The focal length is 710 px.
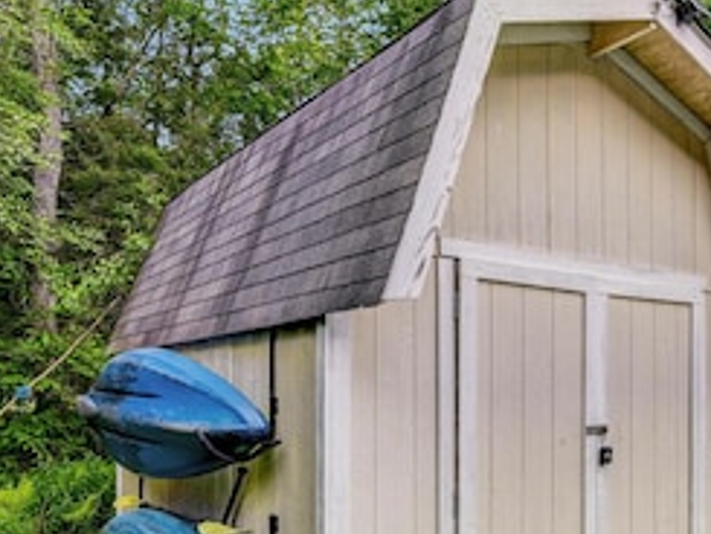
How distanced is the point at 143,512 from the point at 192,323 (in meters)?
1.14

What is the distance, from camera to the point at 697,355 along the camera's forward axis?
155 inches

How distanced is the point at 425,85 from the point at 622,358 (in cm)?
178

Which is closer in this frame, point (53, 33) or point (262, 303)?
point (262, 303)

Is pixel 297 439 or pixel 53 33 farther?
pixel 53 33

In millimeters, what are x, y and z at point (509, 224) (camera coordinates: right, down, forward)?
(779, -192, 3472)

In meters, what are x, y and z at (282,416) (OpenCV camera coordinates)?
(-0.30, 0.71, 3.32)

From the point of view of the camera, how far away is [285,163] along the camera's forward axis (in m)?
4.56

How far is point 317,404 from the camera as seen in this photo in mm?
2973

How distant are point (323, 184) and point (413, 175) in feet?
3.05

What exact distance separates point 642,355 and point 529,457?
3.23ft

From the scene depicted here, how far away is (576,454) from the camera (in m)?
3.45

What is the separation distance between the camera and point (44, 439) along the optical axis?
325 inches

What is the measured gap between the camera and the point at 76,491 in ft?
23.6

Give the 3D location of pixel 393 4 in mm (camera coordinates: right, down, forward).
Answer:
(670, -3583, 10674)

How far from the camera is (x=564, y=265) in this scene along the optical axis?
358 centimetres

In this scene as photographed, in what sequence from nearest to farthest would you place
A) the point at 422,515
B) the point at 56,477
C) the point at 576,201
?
the point at 422,515
the point at 576,201
the point at 56,477

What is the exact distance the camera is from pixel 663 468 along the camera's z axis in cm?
372

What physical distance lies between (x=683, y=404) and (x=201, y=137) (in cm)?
907

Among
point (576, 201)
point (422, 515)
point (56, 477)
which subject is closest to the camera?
point (422, 515)

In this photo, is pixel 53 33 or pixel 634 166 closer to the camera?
pixel 634 166

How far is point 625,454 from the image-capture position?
3617 mm

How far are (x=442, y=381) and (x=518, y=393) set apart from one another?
0.45 m
